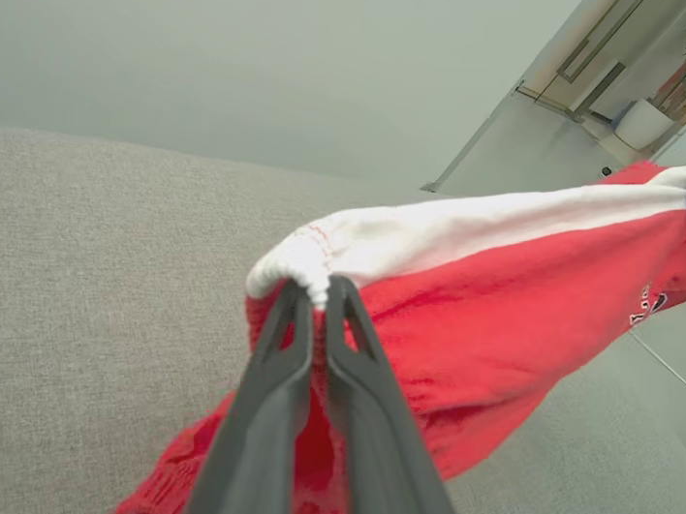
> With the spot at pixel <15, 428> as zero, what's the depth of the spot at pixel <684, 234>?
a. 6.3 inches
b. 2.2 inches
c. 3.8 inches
c
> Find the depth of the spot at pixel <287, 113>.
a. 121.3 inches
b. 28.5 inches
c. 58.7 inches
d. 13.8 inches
b
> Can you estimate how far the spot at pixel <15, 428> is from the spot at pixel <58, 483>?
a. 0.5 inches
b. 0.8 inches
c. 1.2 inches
c
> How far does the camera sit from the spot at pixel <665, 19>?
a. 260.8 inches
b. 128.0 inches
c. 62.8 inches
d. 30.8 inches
b
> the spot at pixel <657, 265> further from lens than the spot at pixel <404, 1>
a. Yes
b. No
b
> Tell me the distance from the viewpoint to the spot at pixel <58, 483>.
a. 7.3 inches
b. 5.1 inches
a
